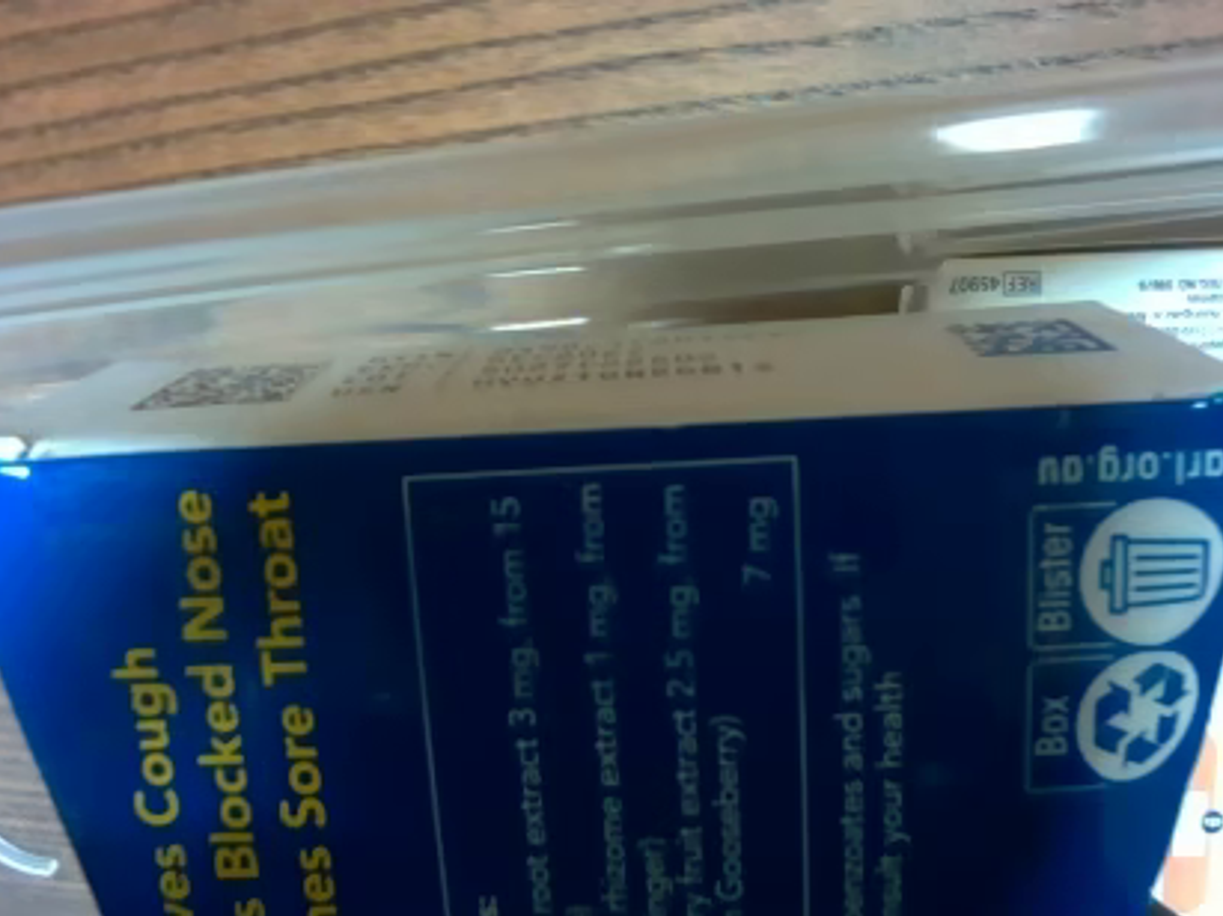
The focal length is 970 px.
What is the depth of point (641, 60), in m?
0.16
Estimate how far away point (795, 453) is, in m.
0.06
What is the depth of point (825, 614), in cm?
6.1
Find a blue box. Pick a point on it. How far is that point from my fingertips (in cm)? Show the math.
Where the fingertips would meet: pixel (641, 886), depth ≈ 9.5 cm
Blue box: pixel (608, 688), depth ≈ 6.2 cm
Ahead = object depth - fingertip depth = 6.2 - 9.5 = -3.3 cm
Right of the fingertips ≈ -0.2 cm
Down from the fingertips ≈ -2.5 cm
Total distance = √(ahead² + right² + down²) = √((-3.3)² + (-0.2)² + (-2.5)²) = 4.1 cm
